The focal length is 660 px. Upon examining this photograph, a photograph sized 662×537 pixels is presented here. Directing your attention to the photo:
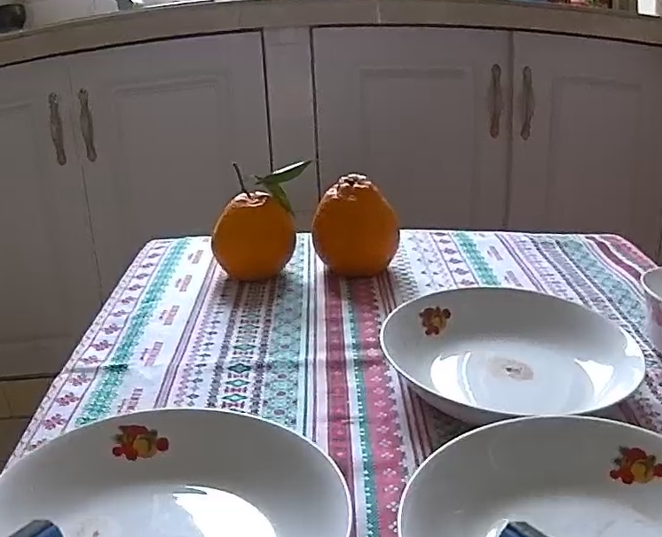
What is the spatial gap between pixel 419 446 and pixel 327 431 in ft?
0.185

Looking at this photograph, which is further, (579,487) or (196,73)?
(196,73)

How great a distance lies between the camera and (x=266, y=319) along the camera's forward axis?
1.749ft

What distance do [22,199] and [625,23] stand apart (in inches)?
48.04

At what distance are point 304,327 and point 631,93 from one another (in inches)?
40.69

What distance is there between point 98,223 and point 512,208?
0.815 m

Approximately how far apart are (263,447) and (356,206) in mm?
300

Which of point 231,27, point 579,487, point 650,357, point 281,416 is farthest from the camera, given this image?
point 231,27

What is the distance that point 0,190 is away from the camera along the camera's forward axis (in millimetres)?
1185

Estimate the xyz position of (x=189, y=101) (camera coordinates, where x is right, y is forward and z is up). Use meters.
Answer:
(-0.253, 1.171, 0.312)

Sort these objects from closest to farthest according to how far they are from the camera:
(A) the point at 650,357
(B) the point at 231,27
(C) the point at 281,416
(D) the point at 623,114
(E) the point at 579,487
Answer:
(E) the point at 579,487, (C) the point at 281,416, (A) the point at 650,357, (B) the point at 231,27, (D) the point at 623,114

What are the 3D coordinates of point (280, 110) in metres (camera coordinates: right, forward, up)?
(-0.089, 1.195, 0.293)

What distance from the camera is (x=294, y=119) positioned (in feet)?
3.944

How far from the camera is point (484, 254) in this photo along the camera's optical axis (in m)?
0.676

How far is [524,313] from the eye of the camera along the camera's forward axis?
491 mm

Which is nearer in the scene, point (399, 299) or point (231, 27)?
point (399, 299)

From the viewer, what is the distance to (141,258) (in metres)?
0.679

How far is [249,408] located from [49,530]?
0.299 m

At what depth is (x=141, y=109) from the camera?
3.828 feet

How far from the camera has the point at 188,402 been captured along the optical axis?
418 mm

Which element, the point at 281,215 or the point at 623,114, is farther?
the point at 623,114

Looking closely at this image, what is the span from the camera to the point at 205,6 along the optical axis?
3.582 feet

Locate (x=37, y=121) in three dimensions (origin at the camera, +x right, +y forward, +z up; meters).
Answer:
(-0.544, 1.147, 0.294)
